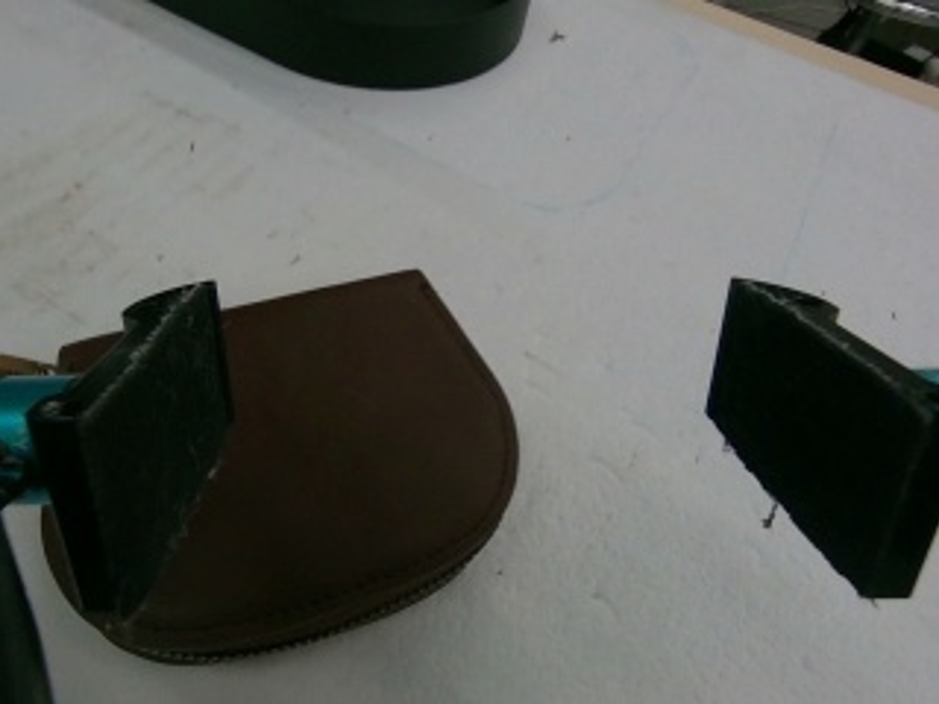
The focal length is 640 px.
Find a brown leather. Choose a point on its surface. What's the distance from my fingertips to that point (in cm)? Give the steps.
Where the fingertips would meet: pixel (469, 388), depth ≈ 11.2 cm
Brown leather: pixel (362, 485), depth ≈ 14.5 cm
Ahead = object depth - fingertip depth = 14.5 - 11.2 = 3.3 cm
Right of the fingertips ≈ -2.2 cm
Down from the fingertips ≈ 2.4 cm
Total distance = sqrt(ahead^2 + right^2 + down^2) = sqrt(3.3^2 + (-2.2)^2 + 2.4^2) = 4.6 cm
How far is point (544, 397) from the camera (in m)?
0.194
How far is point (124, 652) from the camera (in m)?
0.142
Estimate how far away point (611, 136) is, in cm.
27.7
